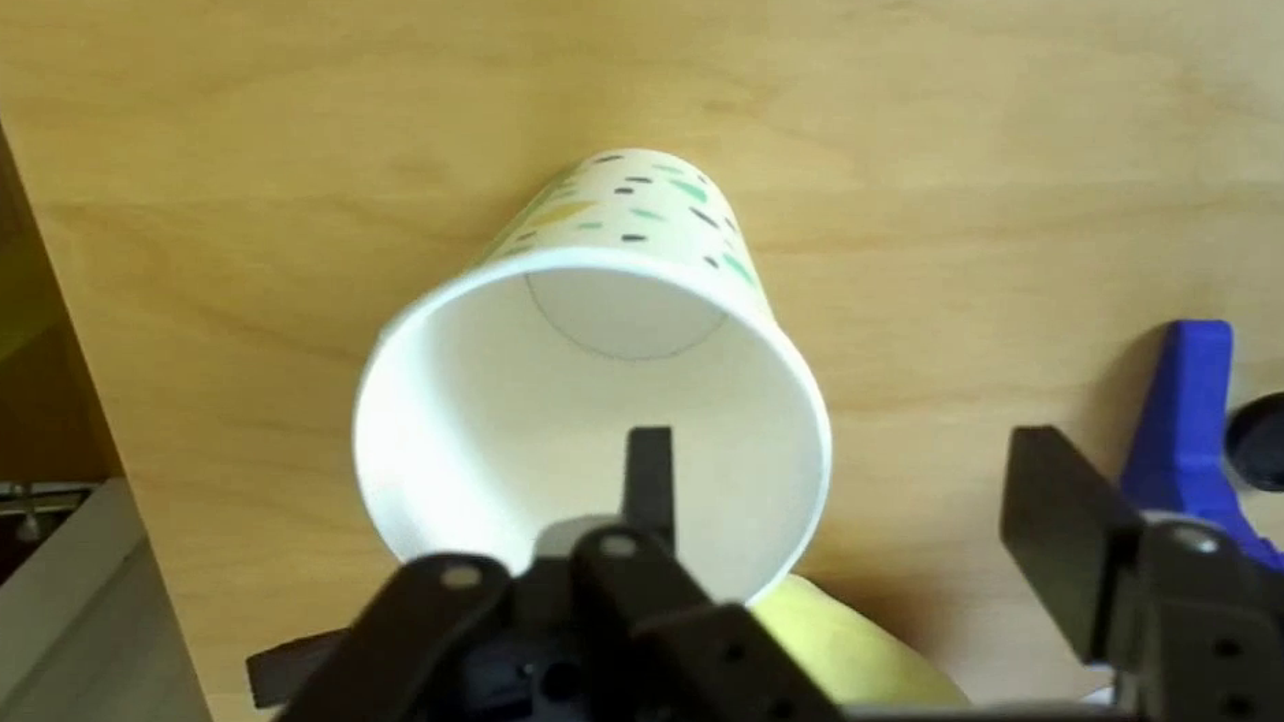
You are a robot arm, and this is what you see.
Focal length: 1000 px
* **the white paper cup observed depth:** 24.6 cm
